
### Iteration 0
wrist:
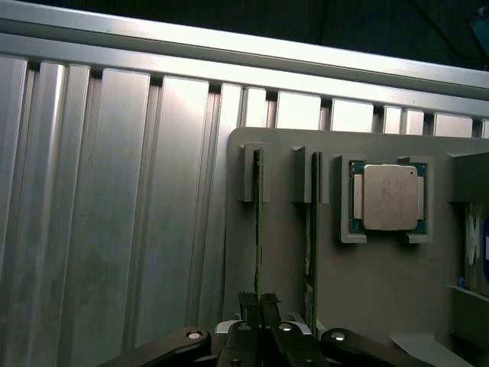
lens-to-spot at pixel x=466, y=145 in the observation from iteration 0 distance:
21.9 cm

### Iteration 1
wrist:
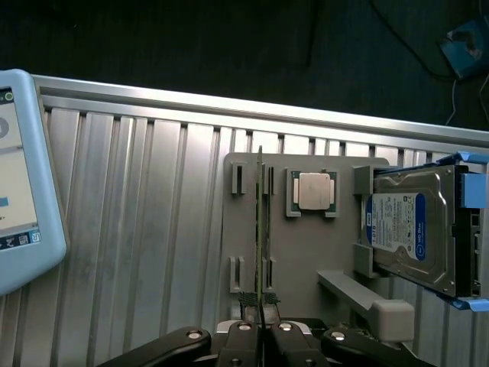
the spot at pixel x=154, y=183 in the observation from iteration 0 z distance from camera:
20.2 cm
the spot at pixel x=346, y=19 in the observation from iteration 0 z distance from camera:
111.2 cm
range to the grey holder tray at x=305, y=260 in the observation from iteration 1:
36.2 cm
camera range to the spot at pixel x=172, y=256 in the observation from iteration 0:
20.1 cm
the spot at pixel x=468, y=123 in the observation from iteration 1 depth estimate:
133.2 cm
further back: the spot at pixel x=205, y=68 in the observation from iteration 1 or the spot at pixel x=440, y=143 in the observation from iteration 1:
The spot at pixel x=205, y=68 in the observation from iteration 1
